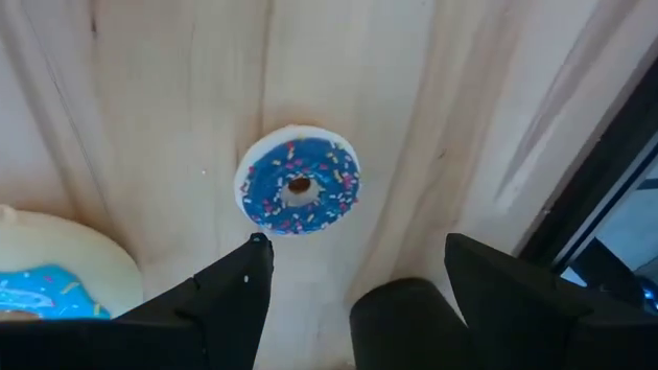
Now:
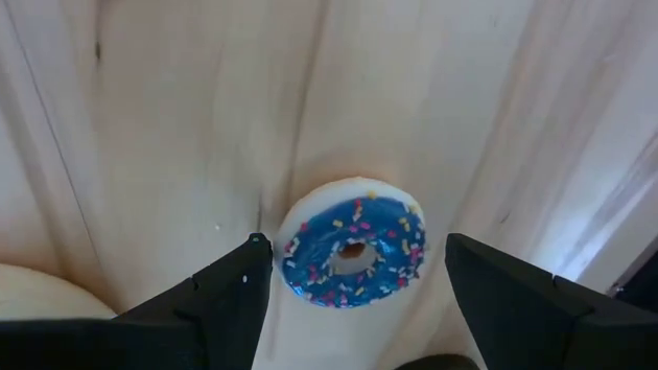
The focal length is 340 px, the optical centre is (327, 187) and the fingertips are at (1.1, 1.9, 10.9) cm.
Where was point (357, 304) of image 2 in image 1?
[312, 229]
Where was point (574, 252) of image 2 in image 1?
[506, 180]
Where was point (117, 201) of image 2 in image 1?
[118, 155]
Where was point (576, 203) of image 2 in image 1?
[501, 137]
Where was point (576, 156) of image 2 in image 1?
[494, 97]
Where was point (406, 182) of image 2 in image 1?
[352, 126]
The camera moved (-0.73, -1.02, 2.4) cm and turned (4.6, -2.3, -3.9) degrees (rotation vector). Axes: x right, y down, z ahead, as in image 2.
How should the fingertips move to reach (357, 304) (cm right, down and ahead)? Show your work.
Same point in image 1: (312, 229)
Lens distortion: small
With the camera's turn undone = (312, 229) rotated by (-4.6, 2.3, 3.9) degrees = (322, 256)
Shift in y = 256 − 304 = -48 px
Pixels from centre = 256 − 187 = 69 px
Depth = (focal length × move down − pixels from centre × move ahead) ÷ shift = (340 × (-1.02) − 69 × 2.4) ÷ (-48) = (-346.8 − 165.6) ÷ (-48) = -512.4 ÷ (-48) = 10.7 cm
Right of the camera = (x − centre x) × depth ÷ focal length = (357 − 327) × 10.7 ÷ 340 = 0.9 cm
Down from the camera = (y − centre y) × depth ÷ focal length = (304 − 187) × 10.7 ÷ 340 = 3.7 cm
From the fingertips = (right, down, depth) − fingertips = (0.9, 3.7, 10.7) − (1.1, 1.9, 10.9) = (-0.2, 1.8, -0.2) cm
If I closed now, would that point be between the fingertips? maybe
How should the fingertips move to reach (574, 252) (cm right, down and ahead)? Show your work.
Same point in image 1: (506, 180)
Lens distortion: small
With the camera's turn undone = (506, 180) rotated by (-4.6, 2.3, 3.9) degrees = (524, 220)
Shift in x = 524 − 574 = -50 px
Pixels from centre = 524 − 327 = 197 px
Depth = (focal length × move right − pixels from centre × move ahead) ÷ shift = (340 × (-0.73) − 197 × 2.4) ÷ (-50) = (-248.2 − 472.8) ÷ (-50) = -721 ÷ (-50) = 14.4 cm
Right of the camera = (x − centre x) × depth ÷ focal length = (574 − 327) × 14.4 ÷ 340 = 10.5 cm
Down from the camera = (y − centre y) × depth ÷ focal length = (252 − 187) × 14.4 ÷ 340 = 2.8 cm
From the fingertips = (right, down, depth) − fingertips = (10.5, 2.8, 14.4) − (1.1, 1.9, 10.9) = (9.4, 0.9, 3.5) cm
If I closed now, would that point be between the fingertips? no
